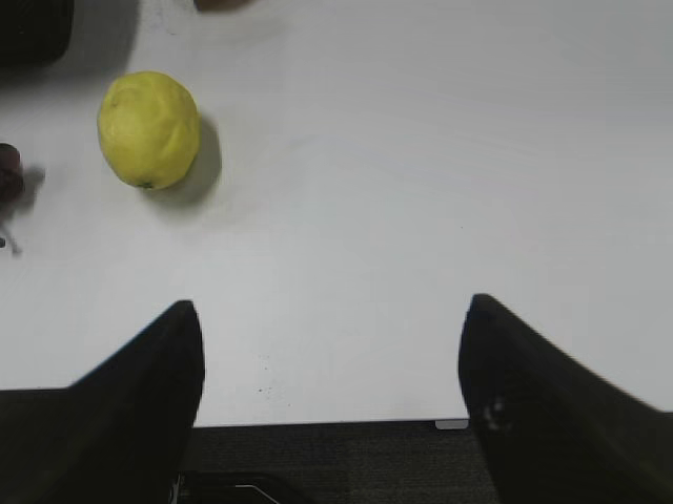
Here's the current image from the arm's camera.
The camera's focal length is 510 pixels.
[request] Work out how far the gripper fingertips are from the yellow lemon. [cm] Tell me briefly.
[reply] About 25.3 centimetres straight-line.
